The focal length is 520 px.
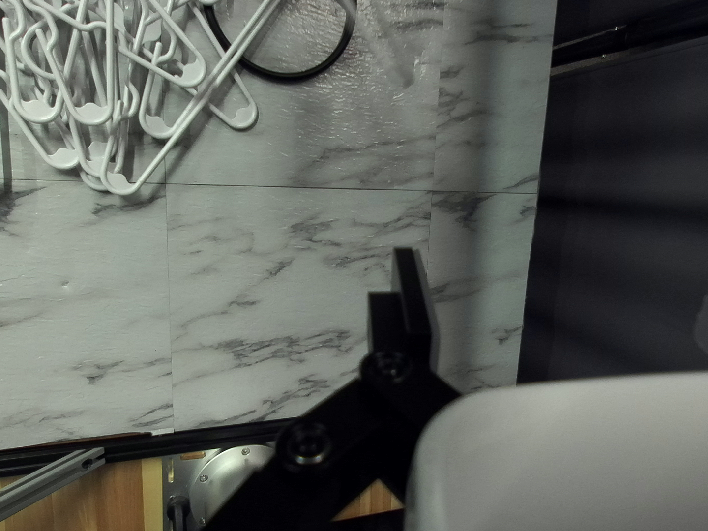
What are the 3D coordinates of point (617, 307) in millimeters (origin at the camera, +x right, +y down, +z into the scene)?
(367, 59, 733)

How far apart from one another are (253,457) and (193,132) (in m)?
0.368

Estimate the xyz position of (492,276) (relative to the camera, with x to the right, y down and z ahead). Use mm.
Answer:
(186, 15, 703)

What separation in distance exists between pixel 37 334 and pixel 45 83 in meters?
0.244

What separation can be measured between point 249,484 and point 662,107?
2.380 ft

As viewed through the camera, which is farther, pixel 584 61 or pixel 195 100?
pixel 584 61

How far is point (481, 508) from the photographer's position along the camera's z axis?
0.062 meters

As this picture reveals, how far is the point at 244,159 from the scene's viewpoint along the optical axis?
0.562 metres

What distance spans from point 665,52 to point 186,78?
1.848 feet

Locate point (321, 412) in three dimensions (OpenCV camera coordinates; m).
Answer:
(-0.006, 0.028, 0.099)

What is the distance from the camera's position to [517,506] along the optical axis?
0.062 meters

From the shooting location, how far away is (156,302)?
1.829ft

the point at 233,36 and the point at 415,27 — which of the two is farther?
the point at 415,27

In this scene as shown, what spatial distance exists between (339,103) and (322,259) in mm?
179

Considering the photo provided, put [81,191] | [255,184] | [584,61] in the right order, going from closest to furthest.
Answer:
[81,191], [255,184], [584,61]

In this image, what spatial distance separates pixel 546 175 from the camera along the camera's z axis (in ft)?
2.738

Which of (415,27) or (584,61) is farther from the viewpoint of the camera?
(584,61)

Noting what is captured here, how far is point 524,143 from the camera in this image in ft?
2.237

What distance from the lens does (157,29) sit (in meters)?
0.502

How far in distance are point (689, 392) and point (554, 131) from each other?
0.816 metres

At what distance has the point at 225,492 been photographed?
0.569m

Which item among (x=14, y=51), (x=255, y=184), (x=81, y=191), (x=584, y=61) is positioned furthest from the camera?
(x=584, y=61)

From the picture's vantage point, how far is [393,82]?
605 mm
